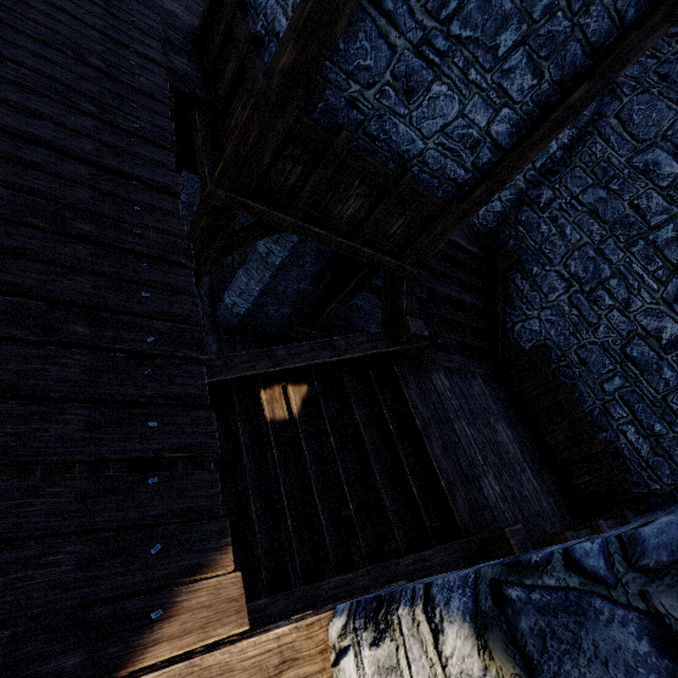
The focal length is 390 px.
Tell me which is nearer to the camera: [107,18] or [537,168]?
[107,18]

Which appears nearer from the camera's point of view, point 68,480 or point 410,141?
point 68,480

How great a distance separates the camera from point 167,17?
5864 mm

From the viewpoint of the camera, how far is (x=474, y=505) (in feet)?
16.8

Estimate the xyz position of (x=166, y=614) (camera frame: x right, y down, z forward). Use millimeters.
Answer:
(-708, 1128, 1506)

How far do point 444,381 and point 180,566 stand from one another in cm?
565

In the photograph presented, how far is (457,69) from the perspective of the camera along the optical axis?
4.02 m

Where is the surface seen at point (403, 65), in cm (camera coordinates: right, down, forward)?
(59, -256, 382)

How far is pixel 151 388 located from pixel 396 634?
1.64 metres

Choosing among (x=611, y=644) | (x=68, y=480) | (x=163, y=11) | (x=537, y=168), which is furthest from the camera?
(x=537, y=168)

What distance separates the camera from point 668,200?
22.2ft

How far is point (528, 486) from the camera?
250 inches

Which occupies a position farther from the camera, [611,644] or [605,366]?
[605,366]

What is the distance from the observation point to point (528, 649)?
1.17 meters

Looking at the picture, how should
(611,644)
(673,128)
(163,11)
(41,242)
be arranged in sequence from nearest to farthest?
(611,644) → (41,242) → (163,11) → (673,128)

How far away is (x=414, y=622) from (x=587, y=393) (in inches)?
274

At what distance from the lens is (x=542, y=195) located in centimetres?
837

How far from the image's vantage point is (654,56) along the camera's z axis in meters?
7.31

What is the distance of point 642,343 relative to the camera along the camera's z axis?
6665mm

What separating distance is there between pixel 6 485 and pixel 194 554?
0.81 m

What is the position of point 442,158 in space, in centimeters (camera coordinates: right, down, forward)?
(121, -212, 481)

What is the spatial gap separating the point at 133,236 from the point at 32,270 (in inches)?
28.2

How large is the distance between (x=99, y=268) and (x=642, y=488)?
7881 mm
